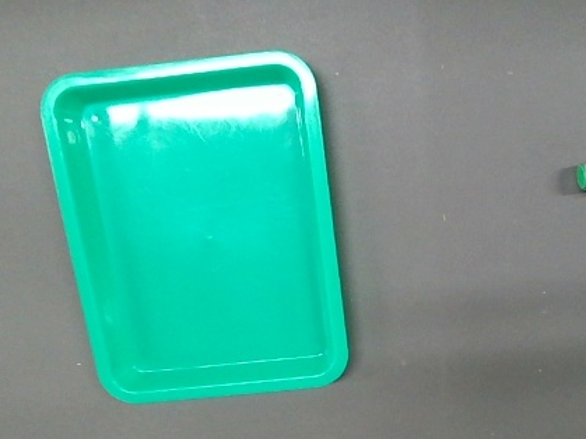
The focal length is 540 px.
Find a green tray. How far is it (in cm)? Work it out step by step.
Location: (190, 162)
Edge pixels: (175, 63), (213, 395)
Span in pixels = sqrt((213 - 175)^2 + (395 - 63)^2) = 334 px
Actual span: about 33.0 cm
Distance = focal length * actual span / span in pixels = 540 * 33.0 / 334 = 53.4 cm
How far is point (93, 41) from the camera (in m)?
0.523
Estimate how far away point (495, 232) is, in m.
0.557
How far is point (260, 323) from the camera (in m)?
0.578
